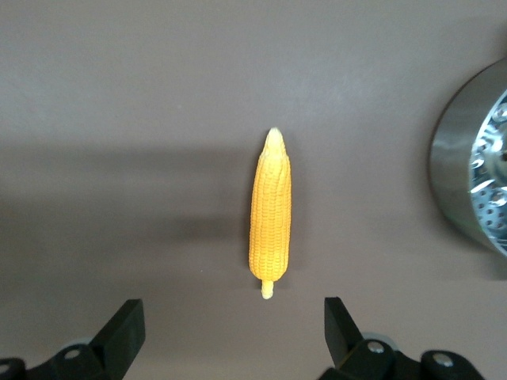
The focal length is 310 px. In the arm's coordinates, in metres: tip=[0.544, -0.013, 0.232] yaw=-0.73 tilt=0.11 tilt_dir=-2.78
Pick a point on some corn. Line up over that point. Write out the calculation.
Corn: at (270, 217)
Where the gripper would land: (252, 209)
Offset right in the image: about 0.021 m
Offset up in the image: about -0.005 m
Image right, in the arm's axes = (cos(yaw), sin(yaw)) = (cos(-0.73), sin(-0.73)) = (0.745, -0.667)
Image up, in the arm's axes = (-sin(yaw), cos(yaw)) = (0.667, 0.745)
Move = offset right * image right + offset up * image up = 0.021 * (0.745, -0.667) + (-0.005) * (0.667, 0.745) = (0.012, -0.018) m
Goal = tip + move = (0.544, -0.013) + (0.012, -0.018) = (0.556, -0.031) m
Length of the move = sqrt(0.012^2 + (-0.018)^2) = 0.022 m
Already lined up (within 0.02 m)? 0.022 >= 0.02, so no
